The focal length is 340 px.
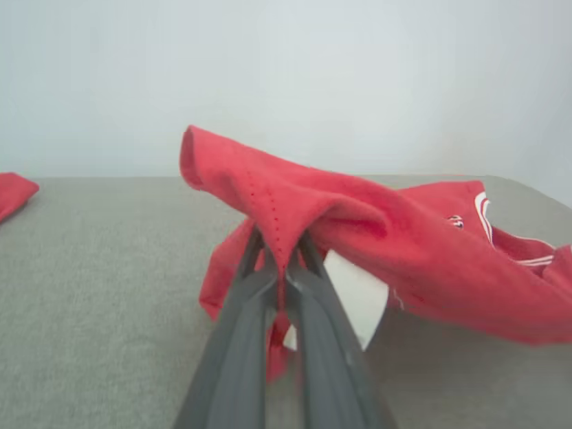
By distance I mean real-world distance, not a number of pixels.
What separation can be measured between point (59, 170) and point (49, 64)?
0.164m

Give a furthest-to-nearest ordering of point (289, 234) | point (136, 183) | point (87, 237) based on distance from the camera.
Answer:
point (136, 183)
point (87, 237)
point (289, 234)

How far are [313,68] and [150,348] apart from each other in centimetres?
54.5

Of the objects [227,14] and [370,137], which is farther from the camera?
[370,137]

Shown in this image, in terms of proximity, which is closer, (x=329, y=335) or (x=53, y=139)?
(x=329, y=335)

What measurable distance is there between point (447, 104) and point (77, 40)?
0.714 meters

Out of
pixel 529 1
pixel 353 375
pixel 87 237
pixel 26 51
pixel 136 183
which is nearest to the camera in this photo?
pixel 353 375

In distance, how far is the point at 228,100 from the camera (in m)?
0.571

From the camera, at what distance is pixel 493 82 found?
76.1 cm

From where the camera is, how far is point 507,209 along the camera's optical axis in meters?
0.510

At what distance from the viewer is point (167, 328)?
214mm

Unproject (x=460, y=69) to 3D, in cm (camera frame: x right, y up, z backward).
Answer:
(36.6, 30.5, -71.4)

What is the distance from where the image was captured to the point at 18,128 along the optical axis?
0.477 metres

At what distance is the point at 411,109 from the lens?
720 millimetres

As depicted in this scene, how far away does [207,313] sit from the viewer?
0.732ft

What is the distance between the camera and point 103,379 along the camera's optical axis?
0.179 meters

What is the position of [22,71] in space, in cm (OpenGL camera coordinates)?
(-37.7, 20.5, -44.5)

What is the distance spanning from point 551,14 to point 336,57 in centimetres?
51.4

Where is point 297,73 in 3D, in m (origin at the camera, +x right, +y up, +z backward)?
(0.020, 0.251, -0.593)

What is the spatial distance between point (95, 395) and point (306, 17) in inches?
23.21

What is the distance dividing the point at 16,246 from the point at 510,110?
985 mm

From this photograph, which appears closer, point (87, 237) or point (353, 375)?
point (353, 375)

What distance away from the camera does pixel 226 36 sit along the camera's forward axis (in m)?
0.523
